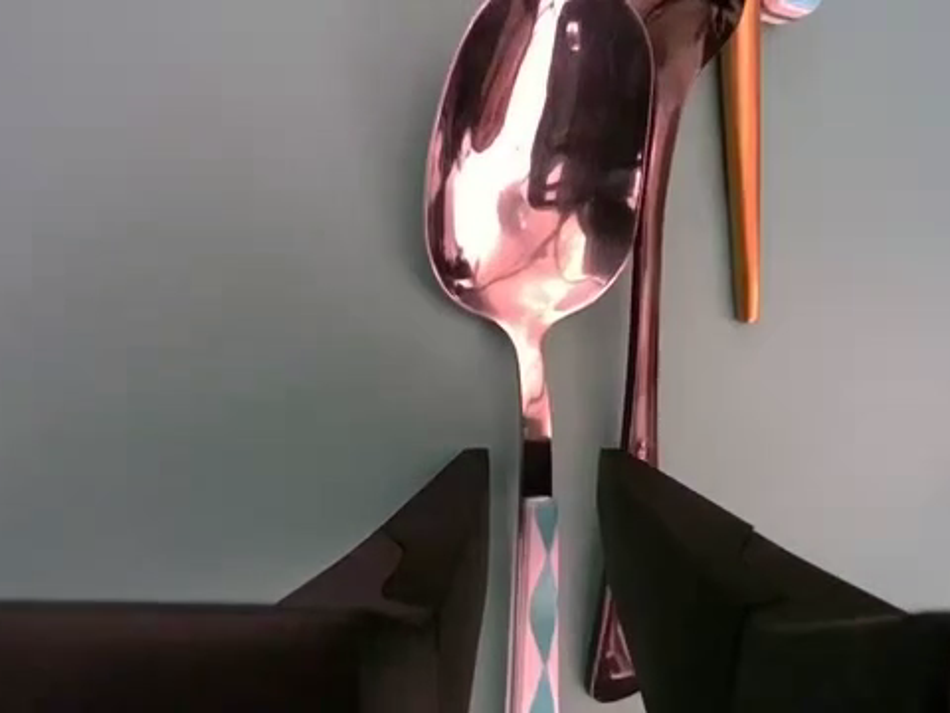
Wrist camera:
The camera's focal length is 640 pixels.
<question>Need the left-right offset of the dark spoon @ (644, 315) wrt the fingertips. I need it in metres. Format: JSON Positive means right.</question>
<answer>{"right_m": 0.018}</answer>
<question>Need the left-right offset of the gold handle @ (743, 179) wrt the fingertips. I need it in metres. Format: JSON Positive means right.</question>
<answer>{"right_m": 0.038}</answer>
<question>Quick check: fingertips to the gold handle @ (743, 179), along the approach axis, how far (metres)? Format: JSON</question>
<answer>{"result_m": 0.025}</answer>
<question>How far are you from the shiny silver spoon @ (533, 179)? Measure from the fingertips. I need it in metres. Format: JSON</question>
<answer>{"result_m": 0.049}</answer>
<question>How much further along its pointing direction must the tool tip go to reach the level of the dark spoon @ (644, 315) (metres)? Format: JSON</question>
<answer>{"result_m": 0.009}</answer>
